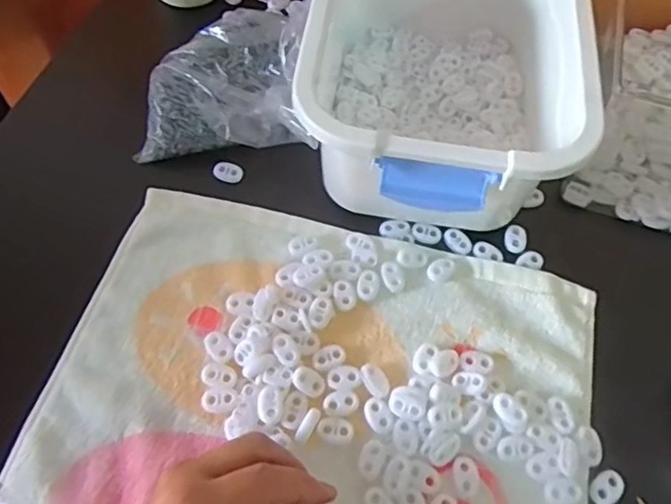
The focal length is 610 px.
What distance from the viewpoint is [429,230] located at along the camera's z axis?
0.46 m

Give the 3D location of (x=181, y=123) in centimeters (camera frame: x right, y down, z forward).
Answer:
(-12.1, -10.2, 47.4)

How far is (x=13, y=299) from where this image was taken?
0.54 metres

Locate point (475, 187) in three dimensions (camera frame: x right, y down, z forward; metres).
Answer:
(0.088, -0.041, 0.385)

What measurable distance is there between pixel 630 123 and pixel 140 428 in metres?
0.42

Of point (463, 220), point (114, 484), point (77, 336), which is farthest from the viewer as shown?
point (463, 220)

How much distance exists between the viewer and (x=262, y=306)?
42.4 cm

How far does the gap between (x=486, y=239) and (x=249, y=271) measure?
177 millimetres

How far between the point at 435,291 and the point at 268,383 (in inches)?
5.12

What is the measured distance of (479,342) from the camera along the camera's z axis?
16.75 inches

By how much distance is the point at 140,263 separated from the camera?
1.462ft

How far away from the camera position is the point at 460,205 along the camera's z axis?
1.294 feet

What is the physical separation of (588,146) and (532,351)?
0.14 metres

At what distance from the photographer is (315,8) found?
0.40 meters

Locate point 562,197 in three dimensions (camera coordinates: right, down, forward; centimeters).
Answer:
(17.9, -4.4, 48.3)

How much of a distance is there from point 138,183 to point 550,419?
35.0 centimetres

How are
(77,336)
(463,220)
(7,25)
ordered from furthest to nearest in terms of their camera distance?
(7,25) > (463,220) > (77,336)

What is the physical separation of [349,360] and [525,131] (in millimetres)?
225

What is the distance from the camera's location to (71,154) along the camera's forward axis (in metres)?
0.55

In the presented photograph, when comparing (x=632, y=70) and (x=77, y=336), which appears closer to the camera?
(x=77, y=336)

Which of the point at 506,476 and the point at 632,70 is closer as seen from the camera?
the point at 506,476

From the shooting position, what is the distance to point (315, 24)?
397mm

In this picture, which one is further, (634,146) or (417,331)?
(634,146)
